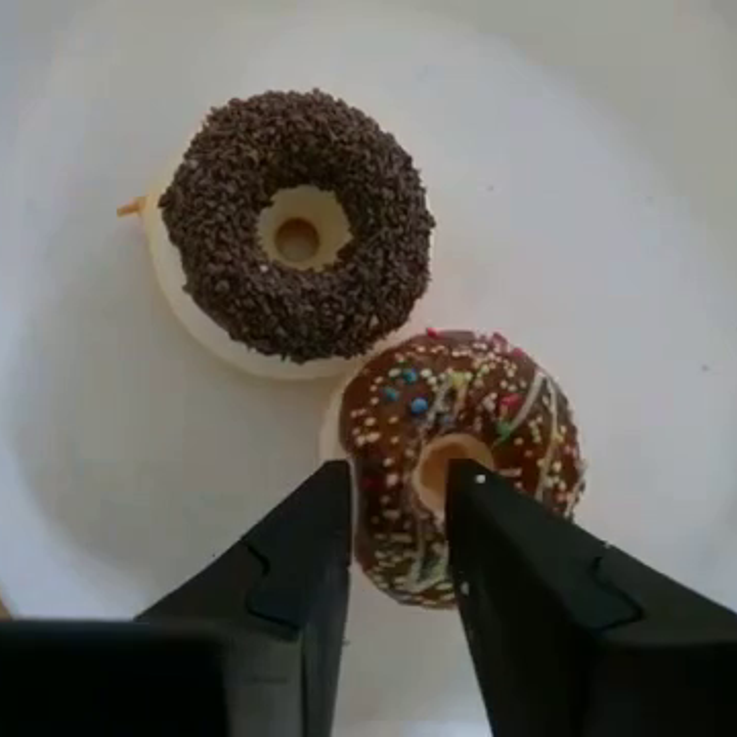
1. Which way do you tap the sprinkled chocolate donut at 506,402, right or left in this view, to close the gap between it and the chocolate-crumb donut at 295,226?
Left
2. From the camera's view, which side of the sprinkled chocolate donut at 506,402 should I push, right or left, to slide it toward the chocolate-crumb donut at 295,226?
Right
